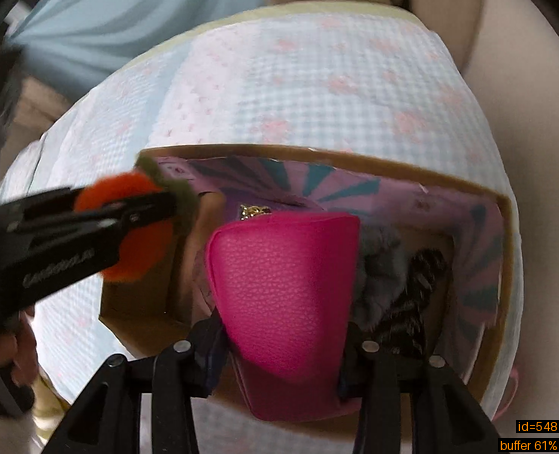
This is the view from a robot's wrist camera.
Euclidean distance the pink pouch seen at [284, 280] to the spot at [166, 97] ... 15 in
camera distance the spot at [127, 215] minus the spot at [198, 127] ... -6 in
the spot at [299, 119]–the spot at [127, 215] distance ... 8 in
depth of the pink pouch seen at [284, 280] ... 3 in
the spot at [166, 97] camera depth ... 12 in
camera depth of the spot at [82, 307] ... 10 in
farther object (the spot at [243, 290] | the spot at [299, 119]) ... The spot at [299, 119]
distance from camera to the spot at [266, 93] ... 10 in
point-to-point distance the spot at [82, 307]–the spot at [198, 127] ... 13 in
